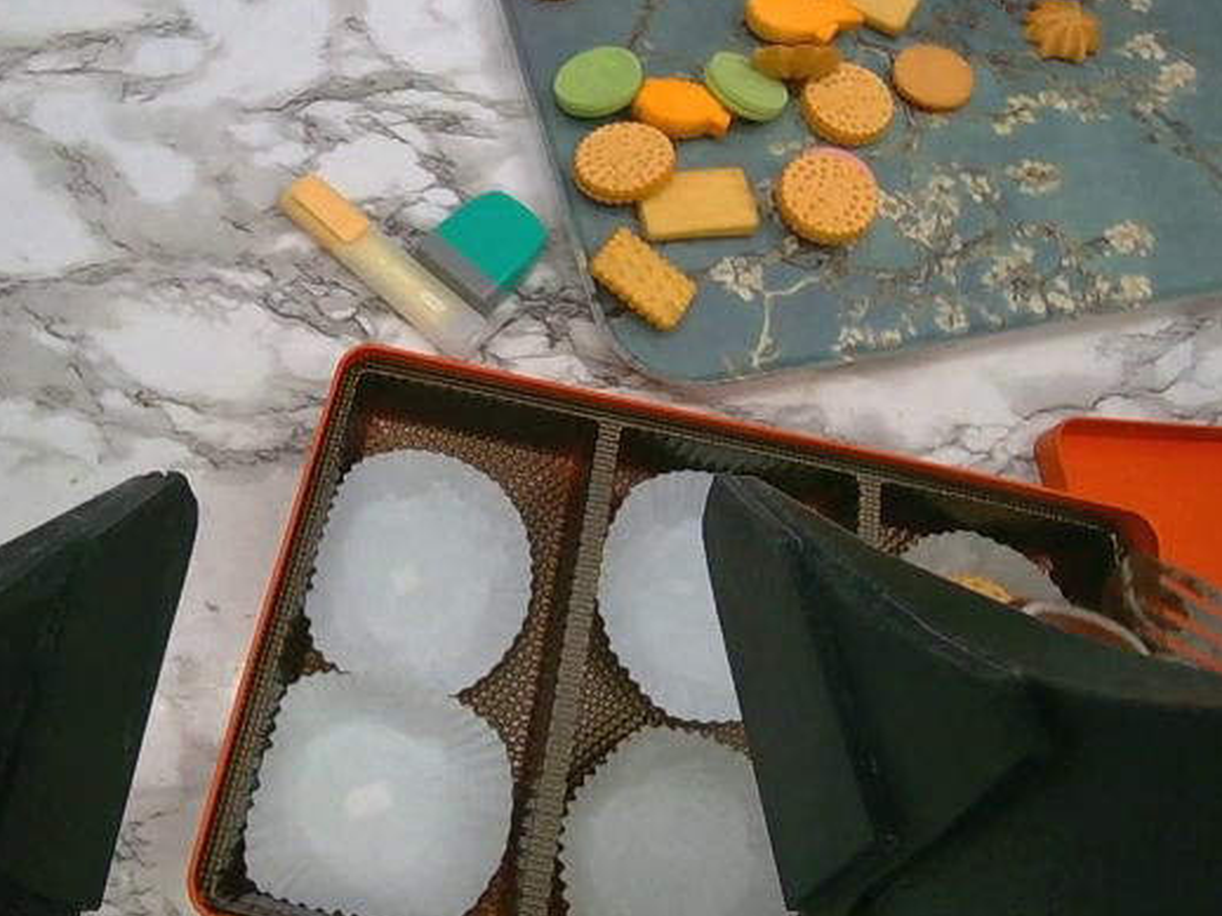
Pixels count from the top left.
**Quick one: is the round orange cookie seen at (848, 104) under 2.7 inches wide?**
Yes.

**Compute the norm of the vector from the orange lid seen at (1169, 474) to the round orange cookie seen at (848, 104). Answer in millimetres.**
The distance is about 230 millimetres.

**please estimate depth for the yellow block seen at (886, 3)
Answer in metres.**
It's about 0.506 metres away.

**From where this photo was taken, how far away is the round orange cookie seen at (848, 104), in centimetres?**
Depth: 47.1 centimetres.

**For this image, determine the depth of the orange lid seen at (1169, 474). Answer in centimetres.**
I'd estimate 41.8 centimetres.

